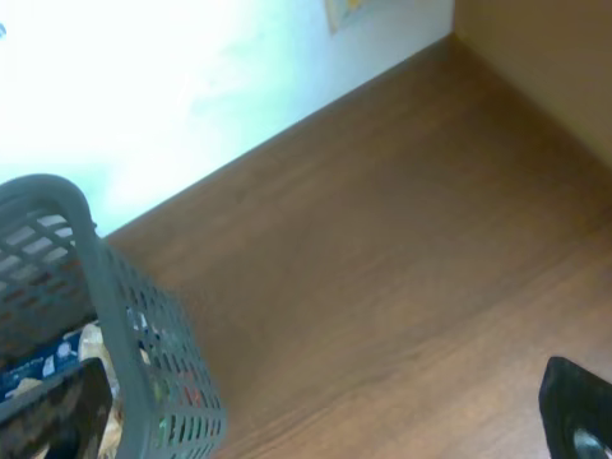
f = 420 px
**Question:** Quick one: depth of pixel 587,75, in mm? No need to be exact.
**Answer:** 520 millimeters

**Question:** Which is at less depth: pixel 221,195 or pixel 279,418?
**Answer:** pixel 279,418

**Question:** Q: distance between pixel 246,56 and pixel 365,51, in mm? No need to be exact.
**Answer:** 208 millimeters

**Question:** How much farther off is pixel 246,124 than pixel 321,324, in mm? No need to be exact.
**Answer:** 101 millimeters

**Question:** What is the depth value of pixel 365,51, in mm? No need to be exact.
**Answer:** 658 millimeters

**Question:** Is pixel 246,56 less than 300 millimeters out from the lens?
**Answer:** nope

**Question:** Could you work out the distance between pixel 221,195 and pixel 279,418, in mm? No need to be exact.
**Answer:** 348 millimeters

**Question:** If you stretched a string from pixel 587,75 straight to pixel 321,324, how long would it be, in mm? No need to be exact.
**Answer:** 482 millimeters

